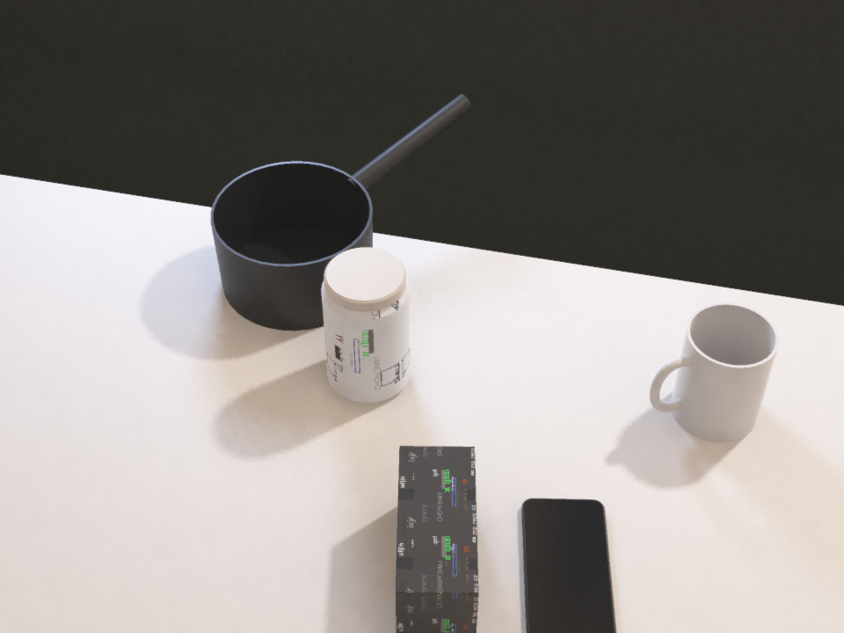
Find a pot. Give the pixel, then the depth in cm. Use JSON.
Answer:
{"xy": [301, 227], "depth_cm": 145.9}

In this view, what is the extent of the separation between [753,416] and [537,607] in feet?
0.984

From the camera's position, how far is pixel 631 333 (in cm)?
134.7

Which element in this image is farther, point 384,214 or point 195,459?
point 384,214

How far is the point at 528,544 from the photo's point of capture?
45.15 inches

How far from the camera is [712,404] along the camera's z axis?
120.7 centimetres

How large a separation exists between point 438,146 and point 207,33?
34.2 cm

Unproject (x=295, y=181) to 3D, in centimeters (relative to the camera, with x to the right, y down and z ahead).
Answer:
(-14.0, -15.0, 141.5)

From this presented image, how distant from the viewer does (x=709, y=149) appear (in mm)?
1640

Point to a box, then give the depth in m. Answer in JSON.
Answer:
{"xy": [436, 541], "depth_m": 1.055}

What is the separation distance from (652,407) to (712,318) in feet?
0.358

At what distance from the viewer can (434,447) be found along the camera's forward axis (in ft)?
3.691

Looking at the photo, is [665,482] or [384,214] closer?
[665,482]

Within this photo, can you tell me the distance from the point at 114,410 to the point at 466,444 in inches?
13.84

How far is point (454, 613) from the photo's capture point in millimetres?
1040

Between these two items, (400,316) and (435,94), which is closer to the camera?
(400,316)

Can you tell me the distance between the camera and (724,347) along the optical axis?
1.265 m

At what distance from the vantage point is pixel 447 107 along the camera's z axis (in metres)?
1.427

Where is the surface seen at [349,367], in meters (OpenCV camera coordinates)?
(-0.070, 0.049, 1.237)
